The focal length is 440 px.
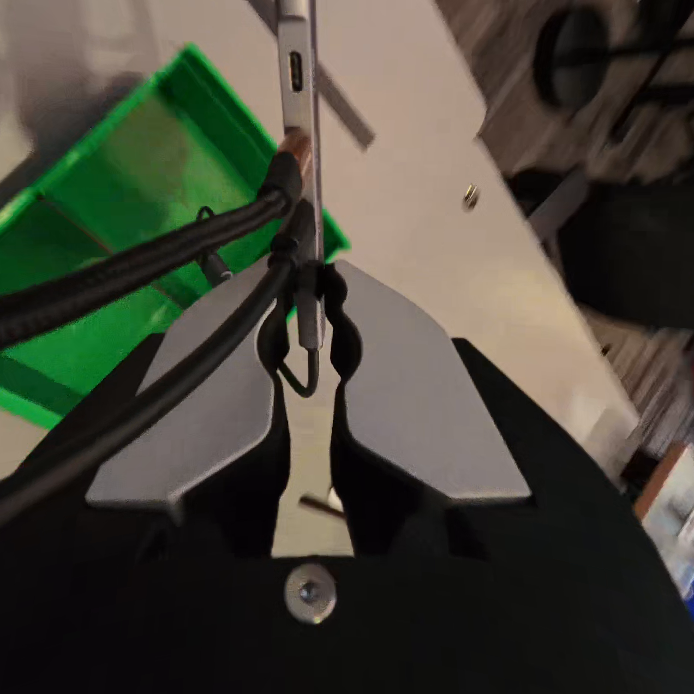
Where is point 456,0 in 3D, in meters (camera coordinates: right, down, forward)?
(0.342, -1.090, 1.256)

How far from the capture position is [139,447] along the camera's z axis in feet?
0.238

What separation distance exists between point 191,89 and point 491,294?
610mm

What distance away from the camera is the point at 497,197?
69.6 cm

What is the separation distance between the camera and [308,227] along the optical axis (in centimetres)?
11.9

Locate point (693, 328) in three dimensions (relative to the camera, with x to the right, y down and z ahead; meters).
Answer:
(0.865, -0.064, 1.175)

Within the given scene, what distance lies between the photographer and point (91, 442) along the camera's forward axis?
0.226 feet

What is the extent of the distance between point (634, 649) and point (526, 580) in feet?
0.038

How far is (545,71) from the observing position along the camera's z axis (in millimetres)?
1540

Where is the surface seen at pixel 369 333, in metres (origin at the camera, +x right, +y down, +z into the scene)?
(0.004, -0.004, 0.098)

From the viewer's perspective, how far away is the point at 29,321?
0.179 feet

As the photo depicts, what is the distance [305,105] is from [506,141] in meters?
1.796

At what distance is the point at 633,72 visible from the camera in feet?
6.287

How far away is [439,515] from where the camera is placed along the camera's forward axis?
68mm

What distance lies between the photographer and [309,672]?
0.049 m
